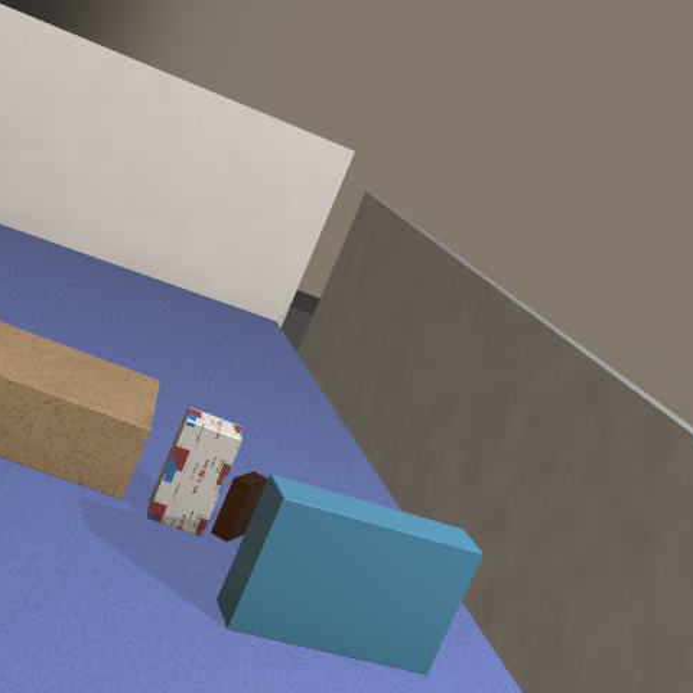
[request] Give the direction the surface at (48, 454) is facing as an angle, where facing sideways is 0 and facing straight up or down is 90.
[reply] 0 degrees.
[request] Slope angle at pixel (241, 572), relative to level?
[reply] 90 degrees.
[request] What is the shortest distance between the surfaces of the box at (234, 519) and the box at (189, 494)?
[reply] 0.3 in.
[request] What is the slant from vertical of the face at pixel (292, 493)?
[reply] 89 degrees.
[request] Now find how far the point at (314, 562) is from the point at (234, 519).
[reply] 6.7 in.
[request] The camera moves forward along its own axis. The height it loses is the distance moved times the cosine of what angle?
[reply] 79 degrees.
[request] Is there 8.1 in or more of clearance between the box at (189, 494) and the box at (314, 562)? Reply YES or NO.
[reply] NO.
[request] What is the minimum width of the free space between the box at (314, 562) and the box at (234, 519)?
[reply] 4.6 in.
